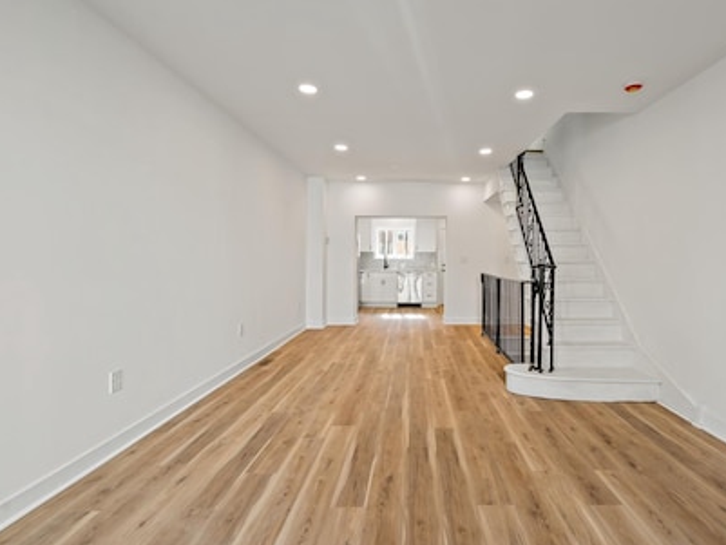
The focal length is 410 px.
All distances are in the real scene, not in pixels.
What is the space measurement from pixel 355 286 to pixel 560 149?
13.5 ft

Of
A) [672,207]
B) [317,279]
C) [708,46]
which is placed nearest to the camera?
[708,46]

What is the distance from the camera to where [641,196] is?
3.35 meters

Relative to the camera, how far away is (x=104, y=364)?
2645 millimetres

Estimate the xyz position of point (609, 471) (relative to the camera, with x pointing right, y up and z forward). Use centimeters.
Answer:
(137, -109, 208)

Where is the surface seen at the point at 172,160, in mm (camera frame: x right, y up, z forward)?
(-1298, 812, 3247)

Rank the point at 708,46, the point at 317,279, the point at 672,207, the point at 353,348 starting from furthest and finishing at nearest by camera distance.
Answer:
1. the point at 317,279
2. the point at 353,348
3. the point at 672,207
4. the point at 708,46

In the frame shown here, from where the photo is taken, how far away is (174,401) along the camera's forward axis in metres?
3.30

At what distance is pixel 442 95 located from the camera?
10.7 feet

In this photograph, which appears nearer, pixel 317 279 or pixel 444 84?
pixel 444 84

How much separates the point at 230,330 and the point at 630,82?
160 inches

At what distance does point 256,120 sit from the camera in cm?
420

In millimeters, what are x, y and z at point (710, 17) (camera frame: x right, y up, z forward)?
(1898, 1392, 1932)

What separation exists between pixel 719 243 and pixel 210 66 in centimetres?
367

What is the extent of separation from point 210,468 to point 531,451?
1.83 meters

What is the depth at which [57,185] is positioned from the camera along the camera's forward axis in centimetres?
231

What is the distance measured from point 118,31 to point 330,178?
4459 millimetres

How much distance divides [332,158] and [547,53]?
11.4ft

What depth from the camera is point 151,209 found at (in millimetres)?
3022

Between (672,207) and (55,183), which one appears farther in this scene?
(672,207)

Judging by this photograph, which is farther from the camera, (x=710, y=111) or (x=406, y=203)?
(x=406, y=203)

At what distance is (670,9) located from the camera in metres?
1.91

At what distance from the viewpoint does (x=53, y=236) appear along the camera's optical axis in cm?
230
